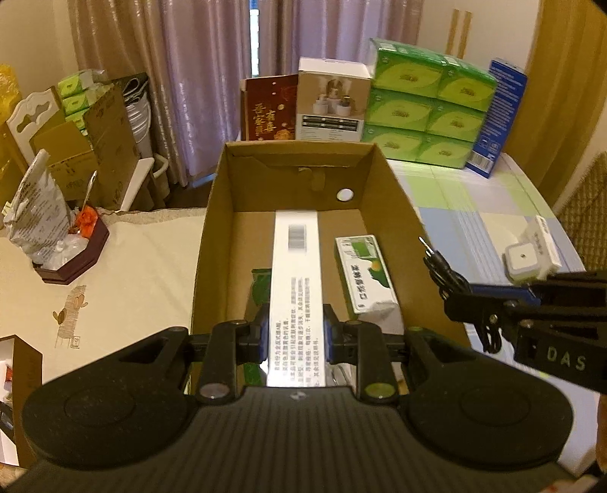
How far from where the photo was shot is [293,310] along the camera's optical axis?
12.9 centimetres

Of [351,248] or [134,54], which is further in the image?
[134,54]

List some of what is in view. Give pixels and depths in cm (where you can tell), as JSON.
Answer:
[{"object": "open cardboard box", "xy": [212, 212]}, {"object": "cable", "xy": [440, 269]}, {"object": "long white carton", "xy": [296, 288], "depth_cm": 13.6}, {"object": "green-and-white small box", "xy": [364, 277], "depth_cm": 34.1}, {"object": "red card", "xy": [269, 110], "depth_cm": 48.4}, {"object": "blue box", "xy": [500, 117], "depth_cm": 46.1}]

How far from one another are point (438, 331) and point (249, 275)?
0.801 feet

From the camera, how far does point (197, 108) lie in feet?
4.466

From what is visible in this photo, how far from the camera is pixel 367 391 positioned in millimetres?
60

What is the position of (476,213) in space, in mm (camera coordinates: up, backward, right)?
(54, -485, 356)

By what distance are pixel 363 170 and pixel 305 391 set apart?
1.243 ft

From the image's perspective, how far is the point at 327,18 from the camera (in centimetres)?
103.7

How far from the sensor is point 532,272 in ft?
1.144

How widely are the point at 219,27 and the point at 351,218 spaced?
1.256 m

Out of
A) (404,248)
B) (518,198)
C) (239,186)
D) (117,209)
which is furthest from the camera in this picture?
(117,209)

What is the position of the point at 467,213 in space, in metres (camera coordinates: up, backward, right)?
(0.054, -0.484, 0.332)

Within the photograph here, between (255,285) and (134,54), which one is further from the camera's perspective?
(134,54)

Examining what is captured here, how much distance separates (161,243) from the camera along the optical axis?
75.2 centimetres

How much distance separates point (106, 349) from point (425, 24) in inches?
67.66

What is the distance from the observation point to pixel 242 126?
0.517 m

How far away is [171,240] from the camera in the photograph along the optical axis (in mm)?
761
